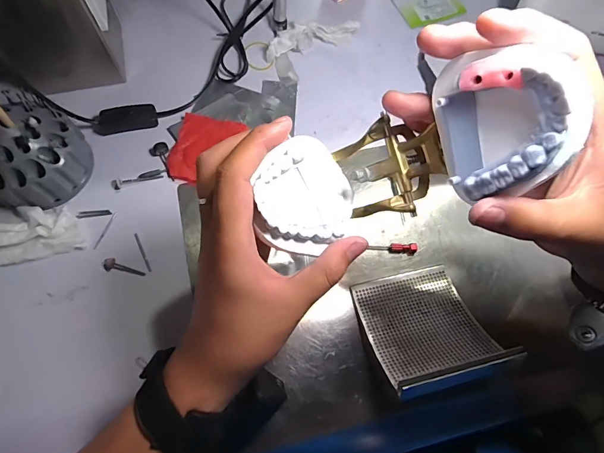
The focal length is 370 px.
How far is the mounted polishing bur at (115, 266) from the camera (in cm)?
35.4
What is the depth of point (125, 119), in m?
0.405
